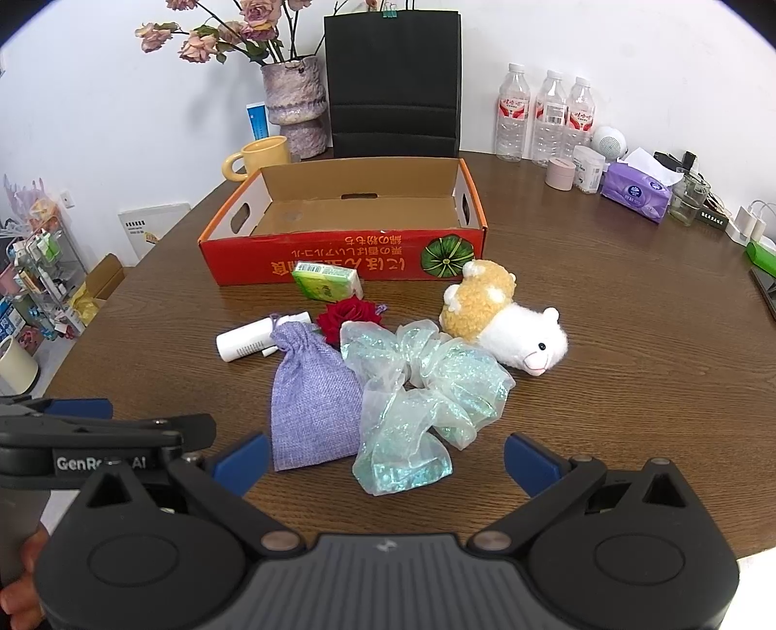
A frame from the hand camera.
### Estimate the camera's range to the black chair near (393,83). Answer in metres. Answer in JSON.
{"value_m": 0.535}

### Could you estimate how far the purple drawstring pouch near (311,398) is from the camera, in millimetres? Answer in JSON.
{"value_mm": 285}

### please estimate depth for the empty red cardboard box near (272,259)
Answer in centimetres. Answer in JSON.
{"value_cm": 39.2}

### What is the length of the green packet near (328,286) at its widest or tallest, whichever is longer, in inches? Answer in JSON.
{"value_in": 2.8}

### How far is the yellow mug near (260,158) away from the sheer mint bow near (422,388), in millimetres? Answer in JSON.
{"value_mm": 580}

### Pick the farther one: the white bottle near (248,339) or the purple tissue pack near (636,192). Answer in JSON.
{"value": "purple tissue pack"}

